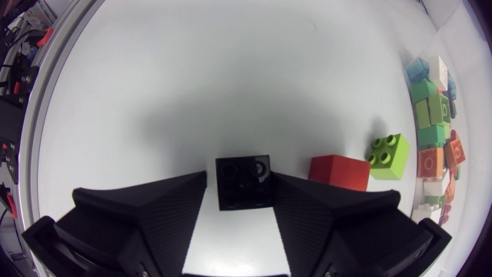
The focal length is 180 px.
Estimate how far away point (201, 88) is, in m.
0.128
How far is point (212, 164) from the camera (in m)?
0.117
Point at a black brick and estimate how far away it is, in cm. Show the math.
Position in the image: (242, 182)
Endpoints: (217, 185), (270, 181)
Size in the image = √((270 − 217)² + (185 − 181)²) = 53 px
Physical size ≈ 3.5 cm
Distance from the camera = focal length × physical size ÷ size in the image = 180 × 3.5 ÷ 53 = 11.9 cm
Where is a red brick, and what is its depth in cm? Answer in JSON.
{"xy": [339, 172], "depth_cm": 8.6}
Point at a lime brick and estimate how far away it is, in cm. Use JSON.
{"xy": [387, 151], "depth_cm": 9.7}
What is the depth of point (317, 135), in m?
0.122
